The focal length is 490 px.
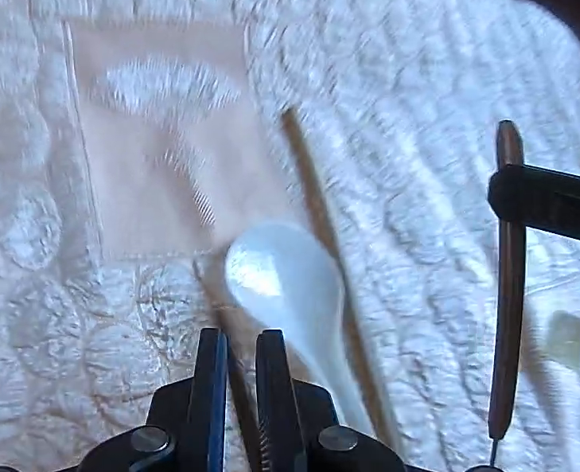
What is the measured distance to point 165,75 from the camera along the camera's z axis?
24.5 centimetres

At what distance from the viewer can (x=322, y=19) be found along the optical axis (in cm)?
28.6

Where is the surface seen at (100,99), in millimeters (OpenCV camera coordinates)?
(-94, -69, 228)

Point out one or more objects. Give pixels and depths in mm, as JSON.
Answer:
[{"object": "white ceramic spoon", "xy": [295, 279], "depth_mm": 220}, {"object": "single chopstick", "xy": [326, 235], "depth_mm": 242}, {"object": "white quilted tablecloth", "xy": [402, 92], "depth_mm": 315}]

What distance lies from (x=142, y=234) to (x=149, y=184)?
0.027 meters

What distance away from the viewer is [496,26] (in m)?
0.366

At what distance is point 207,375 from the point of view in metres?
0.101

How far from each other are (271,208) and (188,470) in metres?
0.172

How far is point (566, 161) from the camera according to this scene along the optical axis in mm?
363

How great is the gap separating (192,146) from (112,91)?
0.167 ft

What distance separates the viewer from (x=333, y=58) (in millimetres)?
292

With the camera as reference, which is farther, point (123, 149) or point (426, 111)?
point (426, 111)

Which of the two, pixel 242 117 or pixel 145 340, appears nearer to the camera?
pixel 145 340

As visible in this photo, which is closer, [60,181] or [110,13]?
[60,181]

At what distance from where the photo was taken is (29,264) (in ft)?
0.597

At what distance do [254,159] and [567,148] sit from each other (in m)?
0.287

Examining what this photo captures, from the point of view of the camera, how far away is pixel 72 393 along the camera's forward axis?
164 mm

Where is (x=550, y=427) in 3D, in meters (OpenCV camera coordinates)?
(0.147, 0.105, 0.230)
